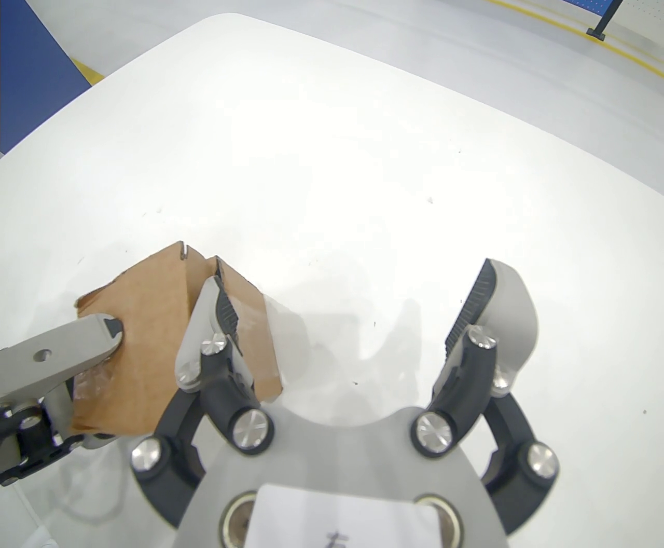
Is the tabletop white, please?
Yes, the tabletop is white.
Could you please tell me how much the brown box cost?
I'm sorry, but the photo doesn't show what the box cost.
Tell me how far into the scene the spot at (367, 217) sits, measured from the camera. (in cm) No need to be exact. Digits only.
25
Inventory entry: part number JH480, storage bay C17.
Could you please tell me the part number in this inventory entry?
The part number in the entry is JH480.
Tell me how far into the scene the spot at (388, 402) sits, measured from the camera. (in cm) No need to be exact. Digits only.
18
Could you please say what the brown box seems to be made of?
It looks like cardboard.
